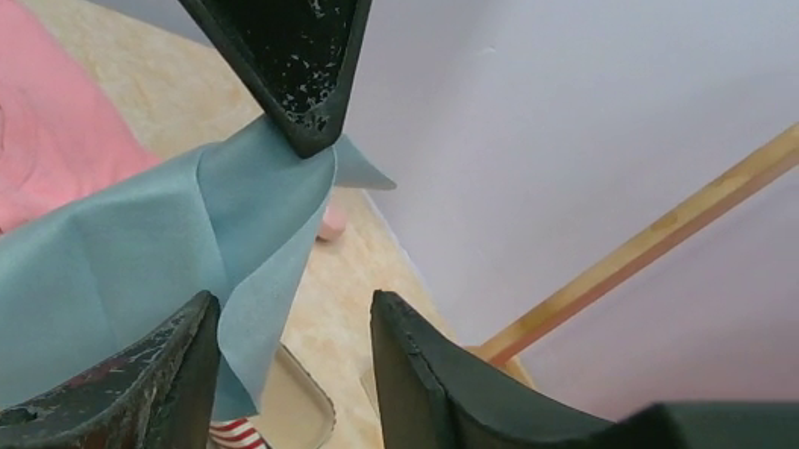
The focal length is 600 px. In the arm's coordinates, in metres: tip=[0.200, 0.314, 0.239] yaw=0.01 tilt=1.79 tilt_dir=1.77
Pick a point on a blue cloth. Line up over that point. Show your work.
Blue cloth: pixel (220, 219)
Spot straight below the gripper: (272, 328)
Offset right in the image ~ -0.025 m
Offset up in the image ~ 0.017 m
Image right, in the arm's axes = (cos(yaw), sin(yaw)) = (cos(0.01), sin(0.01)) = (1.000, 0.010)
Image up, in the arm's axes = (-sin(yaw), cos(yaw)) = (-0.010, 1.000)
Move = offset right * image right + offset up * image up = -0.025 * (1.000, 0.010) + 0.017 * (-0.010, 1.000) = (-0.025, 0.017) m
New position = tip + move = (0.200, 0.314) + (-0.025, 0.017) = (0.175, 0.331) m
Length of the move = sqrt((-0.025)**2 + 0.017**2) = 0.030 m
Lined up before moving (within 0.02 m)? 0.030 >= 0.02, so no
